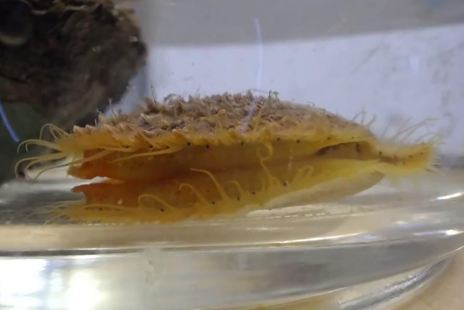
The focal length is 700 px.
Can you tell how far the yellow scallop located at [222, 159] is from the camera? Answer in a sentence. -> Looking through the camera, the yellow scallop located at [222, 159] is about 0.107 m away.
